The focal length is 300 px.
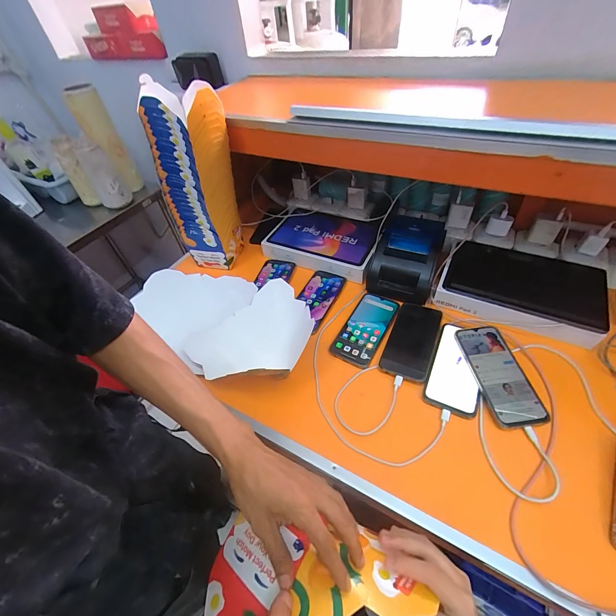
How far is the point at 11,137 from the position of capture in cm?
113.4

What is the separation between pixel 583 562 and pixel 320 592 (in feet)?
1.021

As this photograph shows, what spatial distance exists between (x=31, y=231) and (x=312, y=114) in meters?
0.444

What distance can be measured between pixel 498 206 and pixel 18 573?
2.767 feet

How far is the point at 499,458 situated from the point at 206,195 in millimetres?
686

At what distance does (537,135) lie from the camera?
0.386 m

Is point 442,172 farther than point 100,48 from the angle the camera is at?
No

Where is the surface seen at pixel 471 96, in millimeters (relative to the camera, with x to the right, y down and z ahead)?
(324, -417, 594)

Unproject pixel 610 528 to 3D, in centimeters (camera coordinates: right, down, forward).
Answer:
(35.9, 26.1, 35.7)

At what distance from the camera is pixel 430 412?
47.9 centimetres

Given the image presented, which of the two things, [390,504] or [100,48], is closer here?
[390,504]

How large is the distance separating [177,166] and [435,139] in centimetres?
44.8

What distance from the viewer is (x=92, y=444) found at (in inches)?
12.57

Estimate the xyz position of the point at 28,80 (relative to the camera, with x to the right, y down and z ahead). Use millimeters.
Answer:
(-1128, -918, 1213)

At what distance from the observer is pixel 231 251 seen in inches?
28.77

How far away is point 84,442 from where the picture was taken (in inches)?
12.22

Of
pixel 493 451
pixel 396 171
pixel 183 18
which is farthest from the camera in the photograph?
pixel 183 18

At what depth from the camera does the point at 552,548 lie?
0.354m

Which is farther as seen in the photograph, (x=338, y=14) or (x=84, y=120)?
(x=338, y=14)

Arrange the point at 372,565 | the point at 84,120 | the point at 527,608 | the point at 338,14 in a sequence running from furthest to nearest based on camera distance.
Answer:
the point at 338,14 → the point at 84,120 → the point at 527,608 → the point at 372,565

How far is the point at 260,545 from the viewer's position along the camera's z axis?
313 mm

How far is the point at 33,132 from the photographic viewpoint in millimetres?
1283

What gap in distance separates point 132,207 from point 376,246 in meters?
0.910
